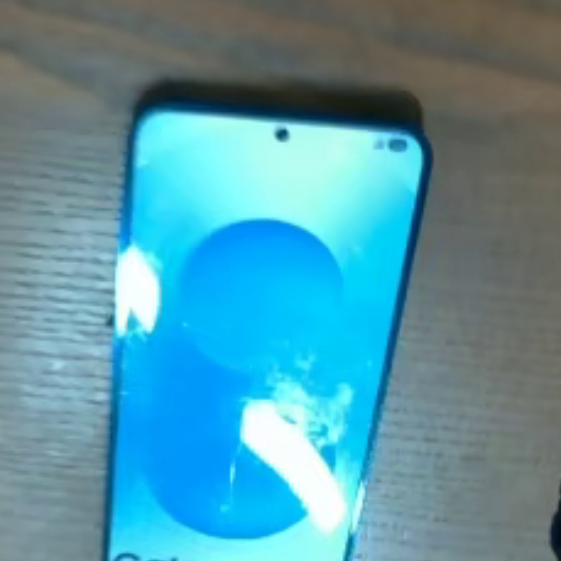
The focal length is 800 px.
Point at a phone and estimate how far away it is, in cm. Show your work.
Pixel: (273, 202)
Edges: (116, 341), (389, 370)
Size in the image = sqrt((389 - 116)^2 + (370 - 341)^2) = 275 px
Actual size ≈ 7.6 cm
Depth = focal length * actual size / size in the image = 800 * 7.6 / 275 = 22.1 cm
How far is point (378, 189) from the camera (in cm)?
20.2
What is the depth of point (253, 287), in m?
0.21
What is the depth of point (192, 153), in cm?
20.1
